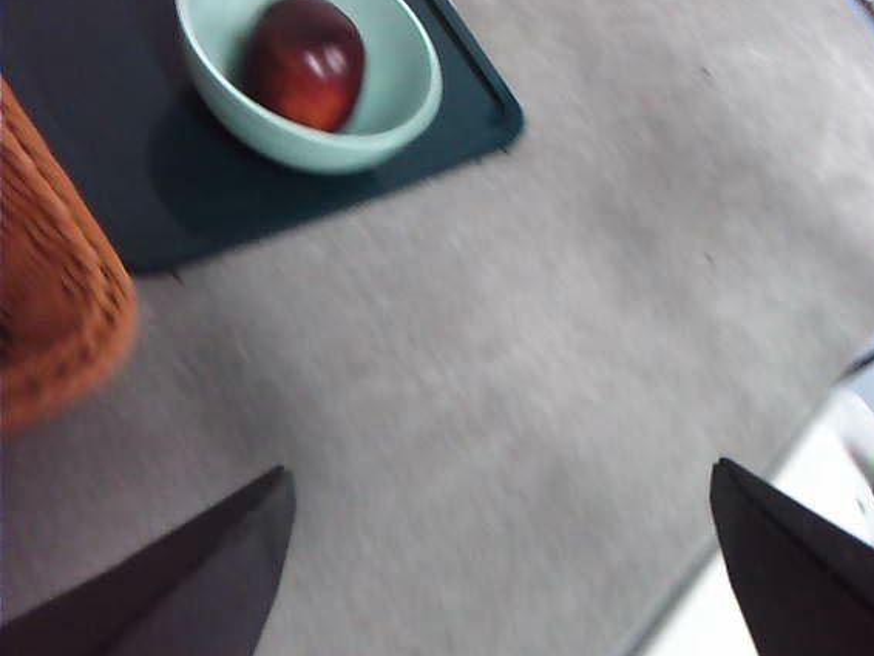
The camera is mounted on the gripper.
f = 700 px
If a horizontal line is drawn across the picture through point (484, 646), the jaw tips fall above it.
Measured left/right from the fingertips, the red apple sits 0.093 metres left.
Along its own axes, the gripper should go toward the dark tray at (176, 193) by 0.151 metres left and 0.010 metres up.
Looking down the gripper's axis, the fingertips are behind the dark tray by 0.215 metres.
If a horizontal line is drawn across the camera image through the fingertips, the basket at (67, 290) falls above it.
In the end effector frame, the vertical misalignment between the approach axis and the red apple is 0.068 metres up.
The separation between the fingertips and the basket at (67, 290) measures 0.187 metres.
